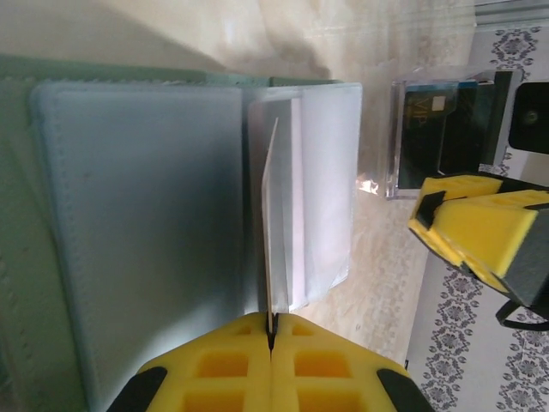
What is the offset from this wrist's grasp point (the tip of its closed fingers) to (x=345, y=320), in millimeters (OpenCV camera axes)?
(62, 57, 182)

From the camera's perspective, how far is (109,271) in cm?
8.2

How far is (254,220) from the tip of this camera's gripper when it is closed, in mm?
36

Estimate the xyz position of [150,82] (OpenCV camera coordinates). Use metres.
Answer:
(-0.031, -0.033, 0.088)

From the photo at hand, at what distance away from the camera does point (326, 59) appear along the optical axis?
16.7cm

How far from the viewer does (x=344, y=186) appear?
0.144 m

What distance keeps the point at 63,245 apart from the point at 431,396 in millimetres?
835

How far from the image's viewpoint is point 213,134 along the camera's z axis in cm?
9.2

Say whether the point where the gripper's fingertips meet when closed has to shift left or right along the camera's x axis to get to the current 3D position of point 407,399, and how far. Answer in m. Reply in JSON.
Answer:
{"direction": "right", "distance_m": 0.021}

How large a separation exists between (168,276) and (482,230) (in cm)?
14.6

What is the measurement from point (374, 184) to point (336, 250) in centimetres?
14.0

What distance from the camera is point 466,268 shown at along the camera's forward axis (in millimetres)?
205

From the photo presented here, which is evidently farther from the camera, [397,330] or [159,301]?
[397,330]

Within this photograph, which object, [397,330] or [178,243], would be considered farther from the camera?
[397,330]

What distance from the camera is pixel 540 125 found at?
0.654ft

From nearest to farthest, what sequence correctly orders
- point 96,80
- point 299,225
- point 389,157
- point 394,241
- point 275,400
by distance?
point 275,400, point 96,80, point 299,225, point 389,157, point 394,241

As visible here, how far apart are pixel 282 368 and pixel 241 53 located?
0.099 meters

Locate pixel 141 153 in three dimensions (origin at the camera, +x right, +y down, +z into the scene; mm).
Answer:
(-30, -13, 80)

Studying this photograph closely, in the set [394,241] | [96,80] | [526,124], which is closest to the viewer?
[96,80]

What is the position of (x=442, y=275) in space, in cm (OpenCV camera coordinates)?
(35.8, 13.6, 69.2)

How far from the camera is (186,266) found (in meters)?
0.097

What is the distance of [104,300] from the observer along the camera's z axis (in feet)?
0.274

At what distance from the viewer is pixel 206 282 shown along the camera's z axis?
10.4 cm

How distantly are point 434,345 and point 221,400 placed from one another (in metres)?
0.777

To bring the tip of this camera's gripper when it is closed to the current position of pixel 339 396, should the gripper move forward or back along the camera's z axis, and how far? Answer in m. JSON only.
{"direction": "back", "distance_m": 0.037}

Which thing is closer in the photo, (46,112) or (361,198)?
(46,112)
